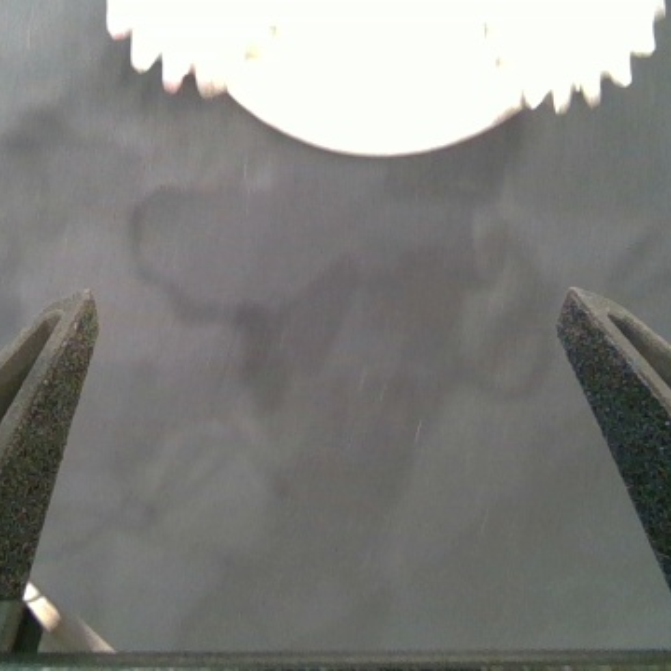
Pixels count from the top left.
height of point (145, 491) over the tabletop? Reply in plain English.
It's 0.0 inches up.

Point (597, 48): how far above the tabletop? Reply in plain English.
It's 1.2 inches up.

